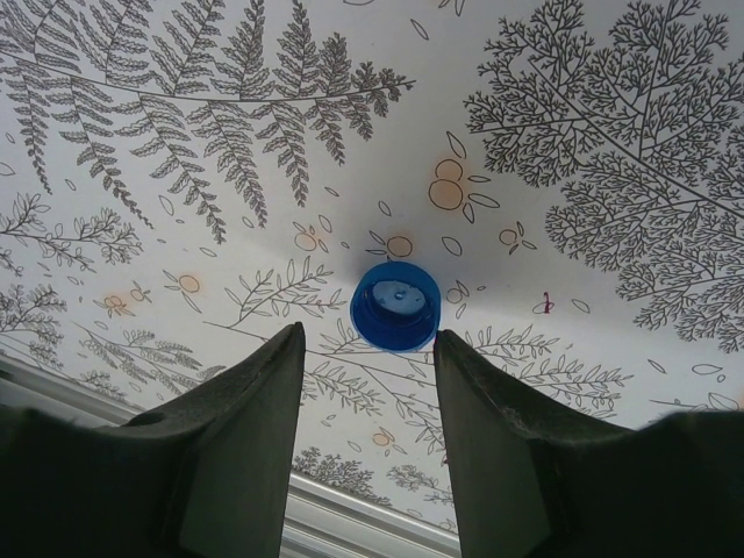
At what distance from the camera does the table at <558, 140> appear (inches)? ~5 in
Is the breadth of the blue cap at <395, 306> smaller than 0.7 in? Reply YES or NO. NO
